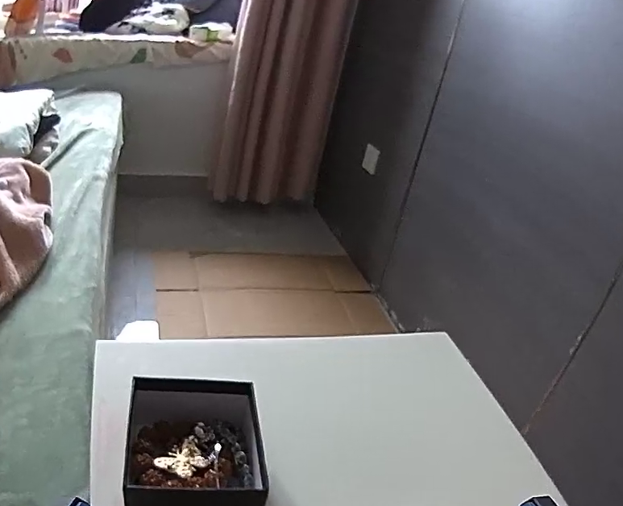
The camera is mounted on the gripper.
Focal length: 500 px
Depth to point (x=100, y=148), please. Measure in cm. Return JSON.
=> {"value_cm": 108}
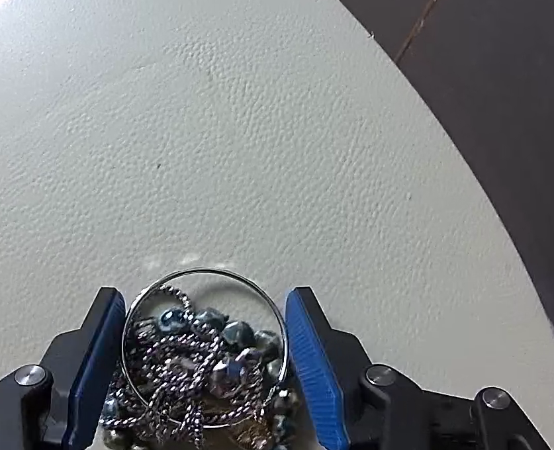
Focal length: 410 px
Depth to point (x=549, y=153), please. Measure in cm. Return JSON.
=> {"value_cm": 44}
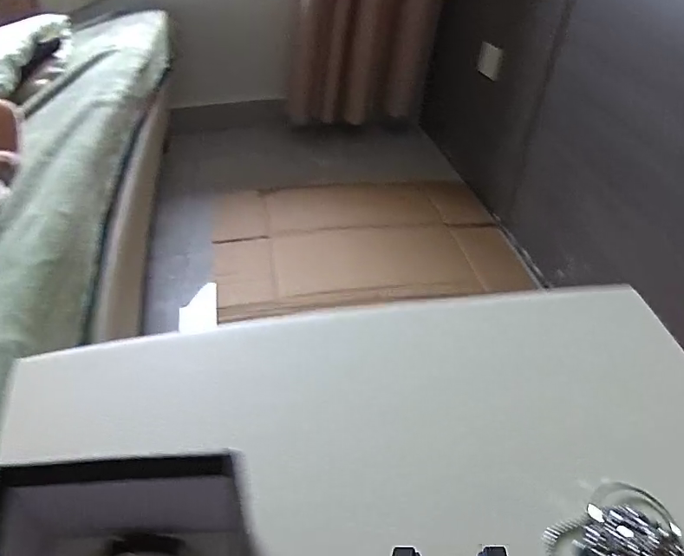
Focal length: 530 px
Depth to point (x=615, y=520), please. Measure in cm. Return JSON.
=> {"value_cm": 21}
